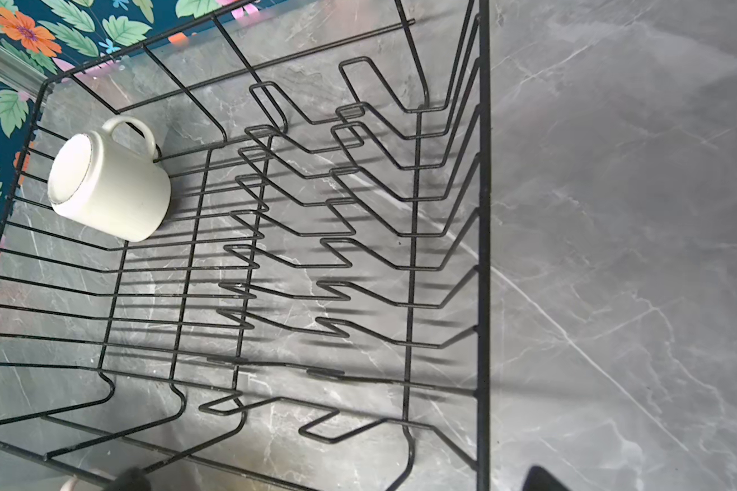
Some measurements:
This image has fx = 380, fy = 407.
Query: Which side border of the image, right or left, has less space between it and the white mug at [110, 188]?
Result: left
Query: Would shoving the white mug leftward bring it closer to the middle of the picture?
Result: no
